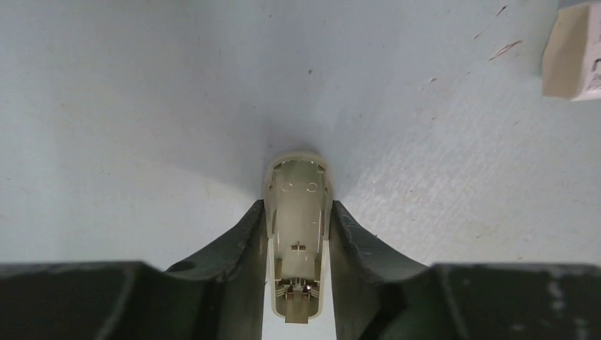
The real-world distance between the surface at (54, 157) and the surface at (523, 194) is approximately 0.230 m.
The 3D distance between the surface at (266, 310) and the surface at (402, 208) comes to 0.117 m.
Between the surface at (426, 205) and the surface at (266, 310), the one lying at greater depth is the surface at (266, 310).
The distance from the camera to the surface at (105, 258) is 0.182 m.
The surface at (402, 208) appears at a camera distance of 0.156 m.
From the viewpoint of this photo, the surface at (523, 194) is 0.149 m away.
